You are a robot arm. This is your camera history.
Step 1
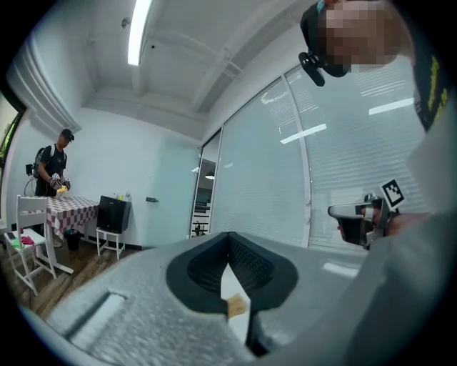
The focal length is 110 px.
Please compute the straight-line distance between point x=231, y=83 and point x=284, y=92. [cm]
169 cm

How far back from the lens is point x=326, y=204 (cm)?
43 cm

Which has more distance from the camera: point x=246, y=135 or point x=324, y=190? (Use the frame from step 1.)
Point x=246, y=135

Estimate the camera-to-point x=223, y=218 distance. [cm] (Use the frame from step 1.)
112 cm

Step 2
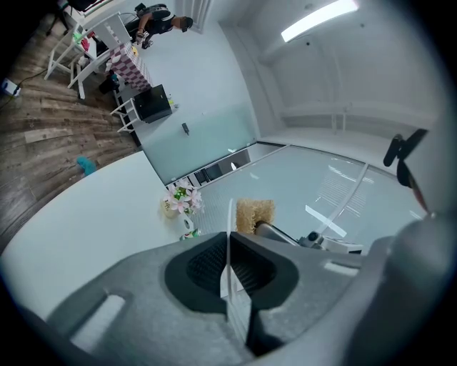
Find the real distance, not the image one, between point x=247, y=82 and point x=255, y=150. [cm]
160 cm

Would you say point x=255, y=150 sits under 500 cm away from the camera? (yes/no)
Yes

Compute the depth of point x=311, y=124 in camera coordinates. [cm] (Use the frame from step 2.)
198 cm

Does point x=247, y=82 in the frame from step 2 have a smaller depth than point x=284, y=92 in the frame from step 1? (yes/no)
No

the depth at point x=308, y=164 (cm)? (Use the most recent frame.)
97 cm

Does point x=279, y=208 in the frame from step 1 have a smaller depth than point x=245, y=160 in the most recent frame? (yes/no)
Yes

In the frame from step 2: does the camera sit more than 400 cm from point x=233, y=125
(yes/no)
No

